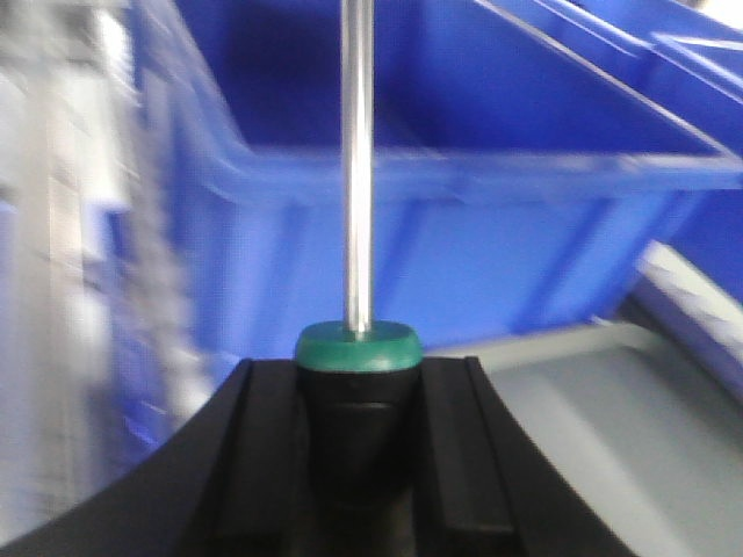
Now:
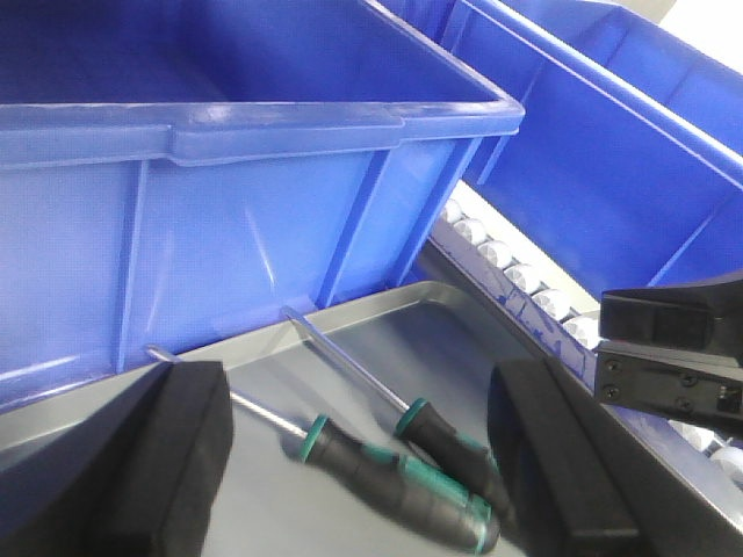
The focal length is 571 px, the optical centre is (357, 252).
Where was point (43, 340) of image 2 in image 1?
hidden
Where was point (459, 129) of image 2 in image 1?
[685, 182]
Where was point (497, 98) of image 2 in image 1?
[718, 153]
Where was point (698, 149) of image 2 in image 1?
out of view
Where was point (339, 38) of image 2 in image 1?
[550, 94]
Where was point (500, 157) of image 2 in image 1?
[696, 210]
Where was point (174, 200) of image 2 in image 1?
[443, 229]
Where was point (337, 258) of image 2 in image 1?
[547, 291]
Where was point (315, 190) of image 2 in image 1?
[545, 229]
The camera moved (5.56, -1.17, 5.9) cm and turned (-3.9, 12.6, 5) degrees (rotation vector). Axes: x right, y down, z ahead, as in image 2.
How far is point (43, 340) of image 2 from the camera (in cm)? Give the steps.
Same point in image 1: hidden, so can't triangulate
Estimated depth ≈ 26.3 cm
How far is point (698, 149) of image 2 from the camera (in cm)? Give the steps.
Same point in image 1: out of view, so can't triangulate
Estimated depth ≈ 42.4 cm
